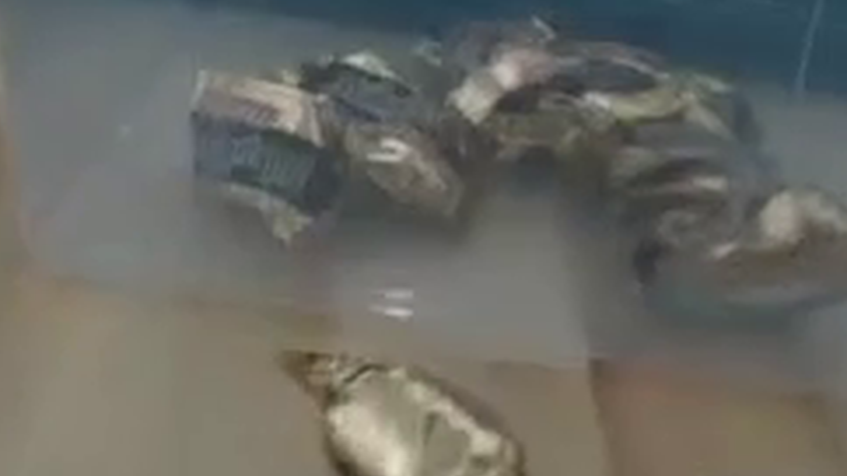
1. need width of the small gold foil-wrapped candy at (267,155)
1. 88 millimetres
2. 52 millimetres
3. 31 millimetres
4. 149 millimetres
3
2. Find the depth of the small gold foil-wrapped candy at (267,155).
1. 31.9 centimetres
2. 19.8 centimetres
2
